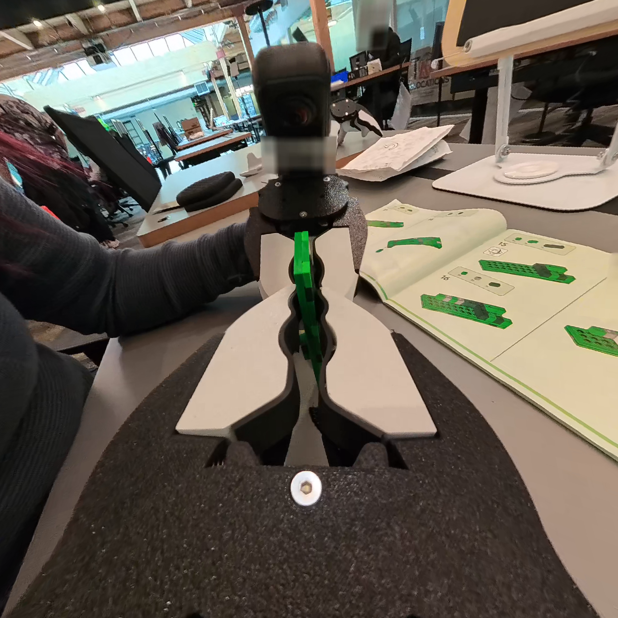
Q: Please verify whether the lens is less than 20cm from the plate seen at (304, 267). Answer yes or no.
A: yes
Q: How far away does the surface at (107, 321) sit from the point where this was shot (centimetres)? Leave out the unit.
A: 31
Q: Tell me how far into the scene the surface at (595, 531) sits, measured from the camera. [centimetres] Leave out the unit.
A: 11
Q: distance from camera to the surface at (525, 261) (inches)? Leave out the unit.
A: 10
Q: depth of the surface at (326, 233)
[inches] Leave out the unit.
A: 8
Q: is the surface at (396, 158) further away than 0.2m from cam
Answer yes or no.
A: yes
